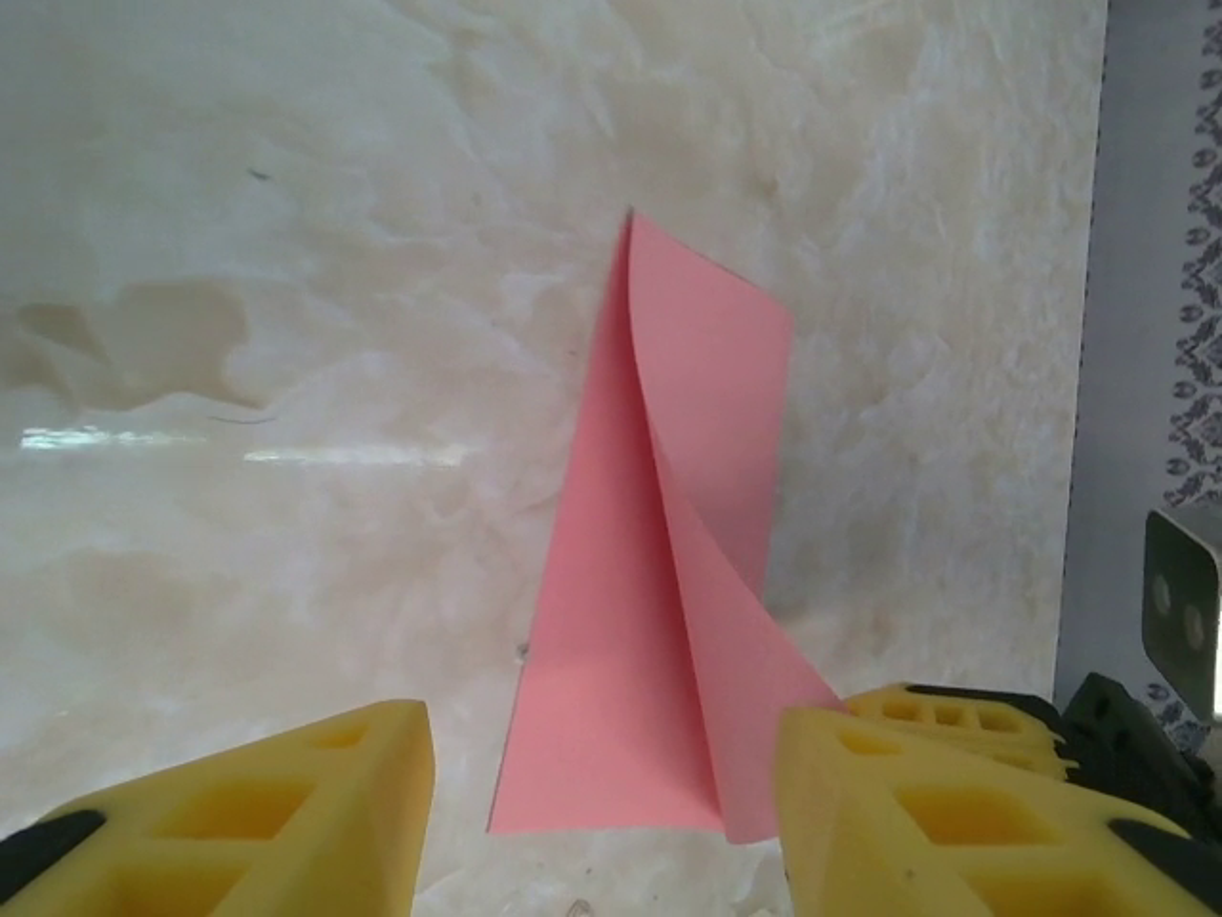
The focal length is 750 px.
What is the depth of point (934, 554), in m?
0.403
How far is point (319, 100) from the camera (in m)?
0.173
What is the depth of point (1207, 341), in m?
0.571
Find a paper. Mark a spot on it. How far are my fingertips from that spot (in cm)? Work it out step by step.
Where the fingertips would meet: at (605, 739), depth ≈ 9.4 cm
Paper: at (659, 679), depth ≈ 26.5 cm
Ahead = object depth - fingertip depth = 26.5 - 9.4 = 17.1 cm
Right of the fingertips ≈ 2.1 cm
Down from the fingertips ≈ 4.1 cm
Straight-line distance = √(ahead² + right² + down²) = √(17.1² + 2.1² + 4.1²) = 17.7 cm
